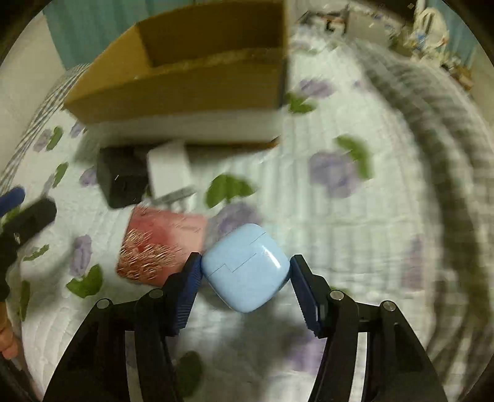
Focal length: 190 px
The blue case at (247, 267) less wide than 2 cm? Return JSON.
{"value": false}
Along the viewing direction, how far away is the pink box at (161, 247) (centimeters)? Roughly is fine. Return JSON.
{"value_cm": 14}
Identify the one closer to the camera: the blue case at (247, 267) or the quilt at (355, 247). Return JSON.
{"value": "blue case"}
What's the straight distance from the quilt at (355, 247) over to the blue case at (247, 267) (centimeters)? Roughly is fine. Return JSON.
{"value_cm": 8}
